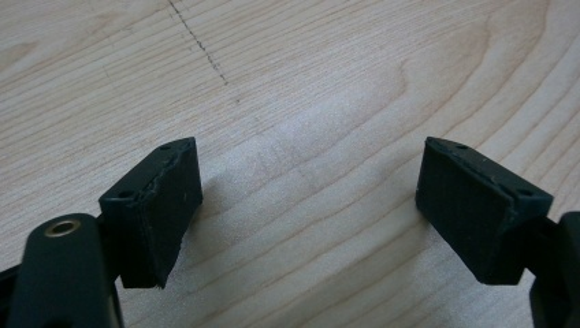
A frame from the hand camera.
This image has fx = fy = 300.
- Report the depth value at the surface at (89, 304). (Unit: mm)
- 44 millimetres
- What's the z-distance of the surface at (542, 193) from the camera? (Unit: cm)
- 6.0 centimetres
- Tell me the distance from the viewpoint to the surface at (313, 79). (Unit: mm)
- 126 millimetres
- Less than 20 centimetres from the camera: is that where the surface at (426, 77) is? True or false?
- true
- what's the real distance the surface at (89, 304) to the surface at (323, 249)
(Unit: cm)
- 6.7 centimetres
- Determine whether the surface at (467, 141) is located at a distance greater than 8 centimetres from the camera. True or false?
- true
